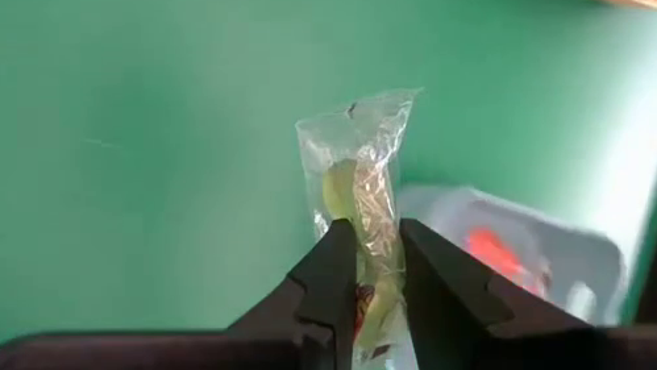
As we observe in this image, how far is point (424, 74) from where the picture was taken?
0.245m

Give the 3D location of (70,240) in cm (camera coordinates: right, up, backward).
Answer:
(-11.7, -2.5, -19.4)

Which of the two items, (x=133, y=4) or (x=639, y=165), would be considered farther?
(x=639, y=165)

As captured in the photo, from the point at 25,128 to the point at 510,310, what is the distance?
0.198m

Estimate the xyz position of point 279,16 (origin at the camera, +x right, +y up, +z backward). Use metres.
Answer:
(-0.024, 0.083, -0.208)

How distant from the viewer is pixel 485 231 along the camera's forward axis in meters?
0.276

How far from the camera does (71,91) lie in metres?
0.182

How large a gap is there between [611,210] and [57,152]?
370 millimetres

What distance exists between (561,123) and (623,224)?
115 mm

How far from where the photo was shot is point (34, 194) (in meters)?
0.185

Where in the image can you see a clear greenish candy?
(360,154)

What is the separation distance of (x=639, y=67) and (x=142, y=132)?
1.129 ft

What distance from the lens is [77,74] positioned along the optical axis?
0.596 feet

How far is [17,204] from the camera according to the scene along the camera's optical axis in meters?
0.183

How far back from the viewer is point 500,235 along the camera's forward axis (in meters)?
0.281

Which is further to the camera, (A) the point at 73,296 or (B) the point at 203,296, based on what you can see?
(B) the point at 203,296

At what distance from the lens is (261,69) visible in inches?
8.28

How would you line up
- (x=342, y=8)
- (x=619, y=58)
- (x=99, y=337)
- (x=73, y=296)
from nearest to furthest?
(x=99, y=337) → (x=73, y=296) → (x=342, y=8) → (x=619, y=58)
